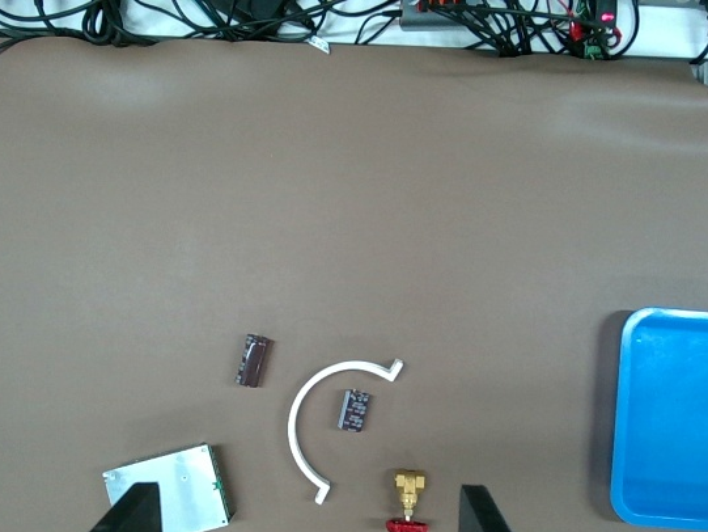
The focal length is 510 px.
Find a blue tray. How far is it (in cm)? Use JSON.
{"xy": [691, 419], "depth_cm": 63.5}
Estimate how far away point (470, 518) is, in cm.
13.8
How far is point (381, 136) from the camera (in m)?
0.646
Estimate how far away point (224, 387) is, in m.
0.636
